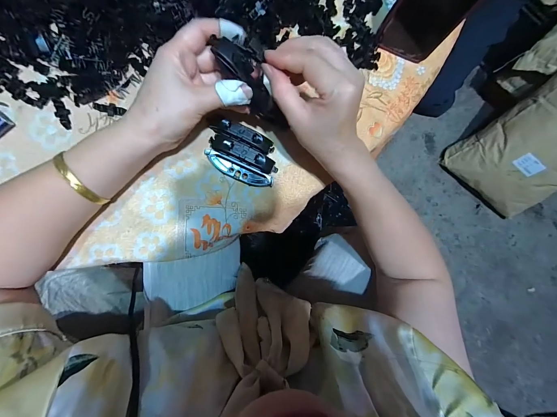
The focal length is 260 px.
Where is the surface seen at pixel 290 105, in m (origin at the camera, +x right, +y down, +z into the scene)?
(0.011, -0.088, 0.221)

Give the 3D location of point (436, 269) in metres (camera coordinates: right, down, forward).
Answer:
(0.185, 0.071, 0.300)

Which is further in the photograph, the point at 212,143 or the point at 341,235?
the point at 341,235

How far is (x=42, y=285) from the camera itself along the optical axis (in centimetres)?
51.3

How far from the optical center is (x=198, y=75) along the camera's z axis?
239mm

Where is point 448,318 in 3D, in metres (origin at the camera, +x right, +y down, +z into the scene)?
(0.190, 0.124, 0.288)

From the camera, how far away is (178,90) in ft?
0.694

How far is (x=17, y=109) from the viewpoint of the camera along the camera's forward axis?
26.8 centimetres

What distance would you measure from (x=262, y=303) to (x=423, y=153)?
1.233 m

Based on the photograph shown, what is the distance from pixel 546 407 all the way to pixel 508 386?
201mm

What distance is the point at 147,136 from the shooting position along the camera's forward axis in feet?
0.701

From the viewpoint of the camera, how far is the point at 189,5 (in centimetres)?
28.6

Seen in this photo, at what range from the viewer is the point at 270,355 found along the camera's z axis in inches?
9.51

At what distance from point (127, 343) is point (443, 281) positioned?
347mm

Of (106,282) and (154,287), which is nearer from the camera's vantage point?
(154,287)

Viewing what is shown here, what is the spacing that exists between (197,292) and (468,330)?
4.982 feet

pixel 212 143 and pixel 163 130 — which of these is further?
pixel 212 143

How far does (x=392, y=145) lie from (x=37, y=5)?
1.318 m

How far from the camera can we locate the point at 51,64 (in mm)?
273

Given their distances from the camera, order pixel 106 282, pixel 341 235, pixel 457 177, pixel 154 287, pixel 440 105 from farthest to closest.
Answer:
pixel 457 177, pixel 440 105, pixel 106 282, pixel 341 235, pixel 154 287

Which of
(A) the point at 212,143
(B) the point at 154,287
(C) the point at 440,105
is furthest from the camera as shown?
(C) the point at 440,105

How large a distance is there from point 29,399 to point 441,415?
0.274 metres

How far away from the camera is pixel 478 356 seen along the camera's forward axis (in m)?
1.288
